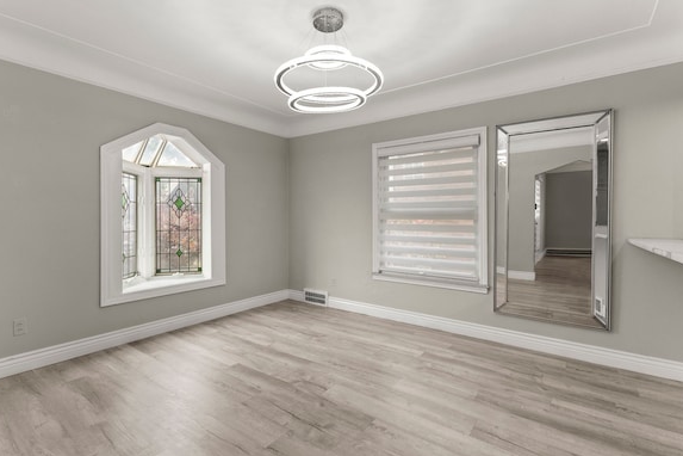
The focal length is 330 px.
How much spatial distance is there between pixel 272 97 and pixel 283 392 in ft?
10.6

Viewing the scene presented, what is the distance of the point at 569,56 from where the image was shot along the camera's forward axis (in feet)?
10.0

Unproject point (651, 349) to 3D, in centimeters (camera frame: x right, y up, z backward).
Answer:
(255, -100, -284)

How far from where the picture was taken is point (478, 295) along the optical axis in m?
3.62

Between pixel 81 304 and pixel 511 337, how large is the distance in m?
4.18

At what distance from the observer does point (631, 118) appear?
2.93 metres

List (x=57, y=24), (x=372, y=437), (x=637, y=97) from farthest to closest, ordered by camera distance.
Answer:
1. (x=637, y=97)
2. (x=57, y=24)
3. (x=372, y=437)

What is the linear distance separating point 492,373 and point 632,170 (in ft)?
6.88

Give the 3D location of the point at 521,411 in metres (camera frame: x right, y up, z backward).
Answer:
(1.18, -1.21, -2.23)

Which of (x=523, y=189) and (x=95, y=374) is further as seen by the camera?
(x=523, y=189)

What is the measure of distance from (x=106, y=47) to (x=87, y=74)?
428 millimetres

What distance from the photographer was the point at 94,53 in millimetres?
2818

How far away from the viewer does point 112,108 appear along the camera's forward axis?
3.17 m

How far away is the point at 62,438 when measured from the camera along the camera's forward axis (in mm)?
1831

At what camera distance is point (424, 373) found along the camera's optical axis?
9.04 ft

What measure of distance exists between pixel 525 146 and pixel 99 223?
426cm

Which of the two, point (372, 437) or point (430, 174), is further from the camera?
point (430, 174)

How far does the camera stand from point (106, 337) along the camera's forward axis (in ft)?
10.3

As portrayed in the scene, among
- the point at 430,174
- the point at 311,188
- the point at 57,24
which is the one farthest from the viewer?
the point at 311,188

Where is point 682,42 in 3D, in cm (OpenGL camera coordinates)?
(270, 147, -273)

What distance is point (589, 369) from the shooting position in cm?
290

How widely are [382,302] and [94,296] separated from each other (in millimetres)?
3135
